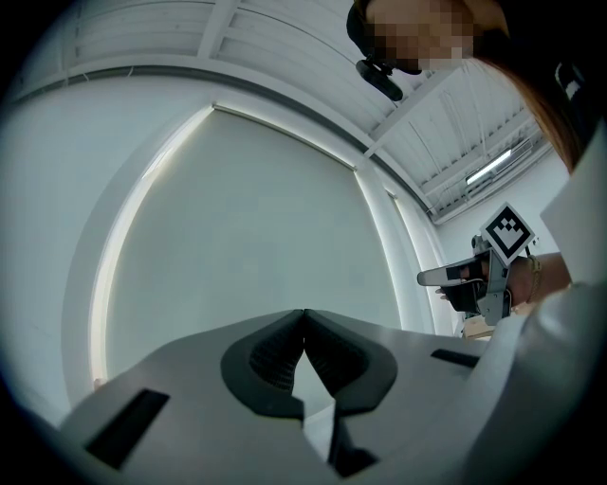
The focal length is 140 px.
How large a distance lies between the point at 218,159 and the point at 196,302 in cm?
72.2

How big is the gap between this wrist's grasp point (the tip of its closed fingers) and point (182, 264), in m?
0.515

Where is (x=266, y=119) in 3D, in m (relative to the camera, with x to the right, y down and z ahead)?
(-0.333, -1.105, 1.044)

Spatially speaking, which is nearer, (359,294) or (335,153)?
(359,294)

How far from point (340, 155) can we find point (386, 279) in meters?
1.405

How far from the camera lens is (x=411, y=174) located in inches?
87.33

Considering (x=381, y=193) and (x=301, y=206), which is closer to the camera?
(x=301, y=206)

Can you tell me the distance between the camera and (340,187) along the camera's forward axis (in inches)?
48.77

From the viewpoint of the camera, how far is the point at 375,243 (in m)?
1.146

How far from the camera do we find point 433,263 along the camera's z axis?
1.636 metres

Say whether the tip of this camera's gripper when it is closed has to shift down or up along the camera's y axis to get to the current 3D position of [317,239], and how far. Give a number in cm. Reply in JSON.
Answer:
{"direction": "up", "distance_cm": 6.6}

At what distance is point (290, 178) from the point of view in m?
0.908

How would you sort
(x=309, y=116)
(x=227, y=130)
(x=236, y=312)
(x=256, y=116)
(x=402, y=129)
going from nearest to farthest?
(x=236, y=312) < (x=227, y=130) < (x=256, y=116) < (x=309, y=116) < (x=402, y=129)

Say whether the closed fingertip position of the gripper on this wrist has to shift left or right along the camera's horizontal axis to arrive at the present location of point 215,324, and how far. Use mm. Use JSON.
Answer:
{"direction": "left", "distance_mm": 294}

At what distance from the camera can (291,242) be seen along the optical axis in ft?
2.258

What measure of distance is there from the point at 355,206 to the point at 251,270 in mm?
1066

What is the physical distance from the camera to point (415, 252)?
1.822 metres

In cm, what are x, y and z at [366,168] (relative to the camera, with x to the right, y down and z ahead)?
(76.3, -89.5, 154.9)

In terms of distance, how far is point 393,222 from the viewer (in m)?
1.195

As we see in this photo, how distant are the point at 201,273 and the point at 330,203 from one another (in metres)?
0.907

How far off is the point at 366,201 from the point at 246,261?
4.551 feet

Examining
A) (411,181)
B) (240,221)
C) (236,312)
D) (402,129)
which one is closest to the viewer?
(236,312)

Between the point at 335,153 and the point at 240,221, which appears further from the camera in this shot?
the point at 335,153

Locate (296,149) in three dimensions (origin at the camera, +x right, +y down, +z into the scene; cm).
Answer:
(-6.6, -82.4, 114.4)

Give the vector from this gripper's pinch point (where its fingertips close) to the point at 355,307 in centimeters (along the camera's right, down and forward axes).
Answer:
(27.8, 31.4, 62.0)

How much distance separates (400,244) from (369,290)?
0.557 meters

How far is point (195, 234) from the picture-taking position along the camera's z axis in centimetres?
46.7
